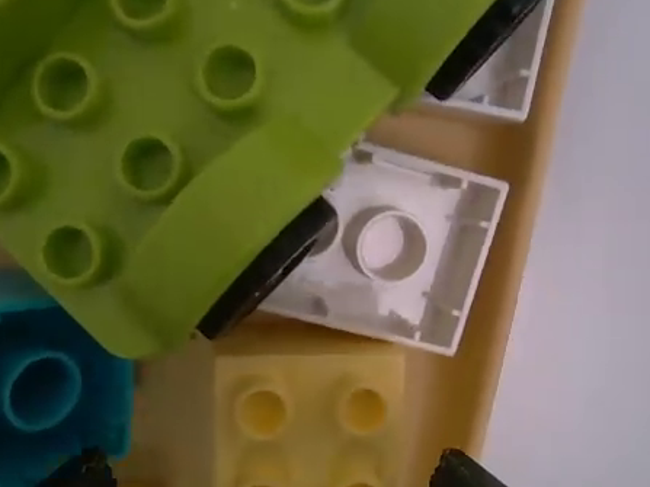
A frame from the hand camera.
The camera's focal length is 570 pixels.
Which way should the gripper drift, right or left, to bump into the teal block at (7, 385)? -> left
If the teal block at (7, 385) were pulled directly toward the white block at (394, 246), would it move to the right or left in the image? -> right
